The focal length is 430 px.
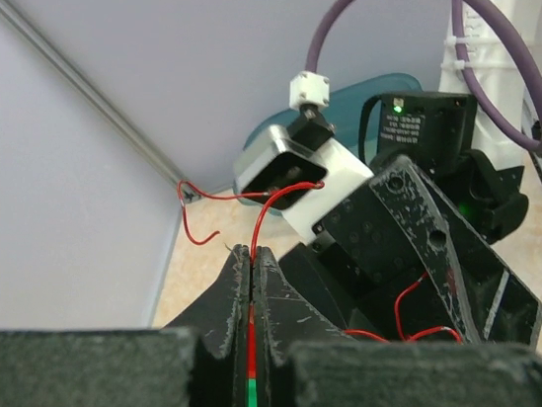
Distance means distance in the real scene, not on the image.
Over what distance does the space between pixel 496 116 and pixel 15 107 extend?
761mm

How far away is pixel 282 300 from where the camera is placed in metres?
0.10

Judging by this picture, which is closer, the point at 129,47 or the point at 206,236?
the point at 129,47

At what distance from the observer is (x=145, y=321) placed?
0.87 meters

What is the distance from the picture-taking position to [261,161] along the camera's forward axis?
237 mm

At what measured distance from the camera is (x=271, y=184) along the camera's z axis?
246mm

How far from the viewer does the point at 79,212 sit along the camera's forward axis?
801 millimetres

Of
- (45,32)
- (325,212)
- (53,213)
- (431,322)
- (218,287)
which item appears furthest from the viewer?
(45,32)

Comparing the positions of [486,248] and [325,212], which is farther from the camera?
[325,212]

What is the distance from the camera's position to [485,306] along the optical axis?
20.2cm

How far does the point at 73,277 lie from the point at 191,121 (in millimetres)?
411

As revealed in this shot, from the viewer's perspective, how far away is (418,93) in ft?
0.95

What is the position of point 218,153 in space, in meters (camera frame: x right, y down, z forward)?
(-0.126, -0.118, 1.010)

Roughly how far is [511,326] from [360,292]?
7.5 centimetres

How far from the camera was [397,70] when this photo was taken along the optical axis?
2.661 feet

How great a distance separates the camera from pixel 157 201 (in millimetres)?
1003

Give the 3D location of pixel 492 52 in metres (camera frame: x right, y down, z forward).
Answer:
(0.157, -0.107, 0.308)

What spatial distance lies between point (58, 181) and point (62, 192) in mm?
22

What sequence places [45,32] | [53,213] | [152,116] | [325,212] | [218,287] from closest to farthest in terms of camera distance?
[218,287] < [325,212] < [53,213] < [45,32] < [152,116]

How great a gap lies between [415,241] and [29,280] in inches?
26.52

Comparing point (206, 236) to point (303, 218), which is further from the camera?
point (206, 236)

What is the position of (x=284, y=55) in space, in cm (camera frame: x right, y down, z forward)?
(2.5, -28.0, 81.0)

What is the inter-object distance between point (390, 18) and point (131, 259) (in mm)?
680
